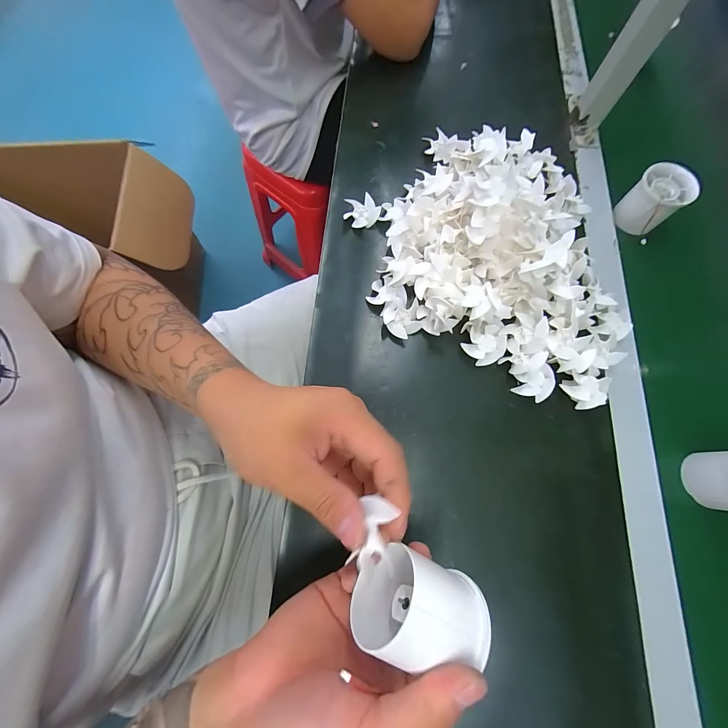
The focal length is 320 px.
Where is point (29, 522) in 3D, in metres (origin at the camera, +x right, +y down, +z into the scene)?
(-0.188, 0.089, 0.182)

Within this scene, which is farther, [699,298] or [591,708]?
[699,298]

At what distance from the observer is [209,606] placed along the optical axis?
0.333 metres

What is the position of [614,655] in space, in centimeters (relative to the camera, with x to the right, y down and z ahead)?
(19.9, 23.2, 25.8)

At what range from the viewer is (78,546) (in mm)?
215

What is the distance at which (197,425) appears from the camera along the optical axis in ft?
1.186

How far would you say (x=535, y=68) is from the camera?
0.460m

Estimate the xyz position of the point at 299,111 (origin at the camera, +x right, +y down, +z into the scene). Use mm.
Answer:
(-119, -469, 600)

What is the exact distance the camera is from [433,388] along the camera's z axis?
32.9 cm

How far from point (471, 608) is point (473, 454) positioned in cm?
15.3

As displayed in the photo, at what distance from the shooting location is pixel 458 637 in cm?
15.9

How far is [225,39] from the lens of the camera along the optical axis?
50.8 cm

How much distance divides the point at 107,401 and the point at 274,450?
19.1 centimetres

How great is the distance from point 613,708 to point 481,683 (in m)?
0.207

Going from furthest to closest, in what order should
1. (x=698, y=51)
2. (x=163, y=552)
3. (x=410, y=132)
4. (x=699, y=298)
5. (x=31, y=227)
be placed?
(x=698, y=51)
(x=699, y=298)
(x=410, y=132)
(x=163, y=552)
(x=31, y=227)

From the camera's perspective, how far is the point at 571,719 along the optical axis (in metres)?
0.245

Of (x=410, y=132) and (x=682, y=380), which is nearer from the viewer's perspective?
(x=410, y=132)

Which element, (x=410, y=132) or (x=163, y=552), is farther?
(x=410, y=132)

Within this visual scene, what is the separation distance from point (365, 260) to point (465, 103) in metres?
0.345

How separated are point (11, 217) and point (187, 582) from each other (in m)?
0.336

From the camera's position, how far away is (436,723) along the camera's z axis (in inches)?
5.60

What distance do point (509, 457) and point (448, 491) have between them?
0.067 metres

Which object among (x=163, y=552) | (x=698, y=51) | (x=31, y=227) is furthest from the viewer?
(x=698, y=51)
